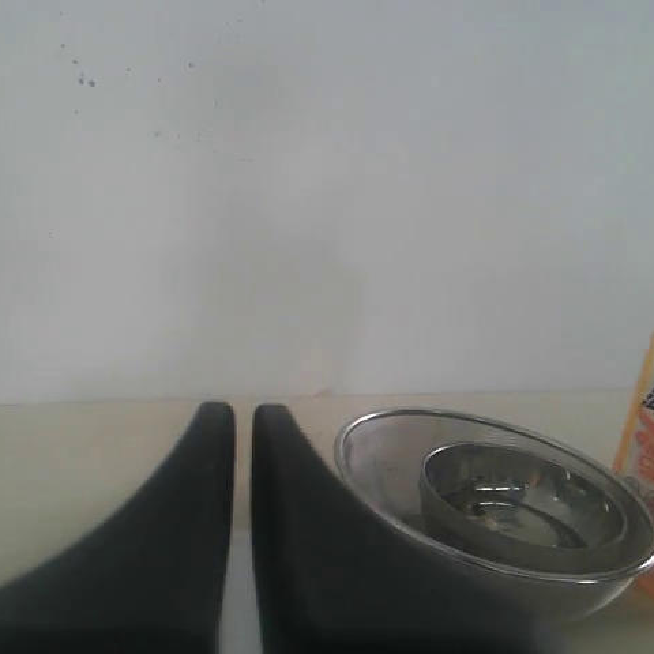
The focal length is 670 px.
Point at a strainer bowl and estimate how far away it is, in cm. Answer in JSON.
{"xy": [382, 469], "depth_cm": 56.1}
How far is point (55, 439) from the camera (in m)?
0.633
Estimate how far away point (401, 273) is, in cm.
76.0
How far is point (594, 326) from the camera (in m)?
0.863
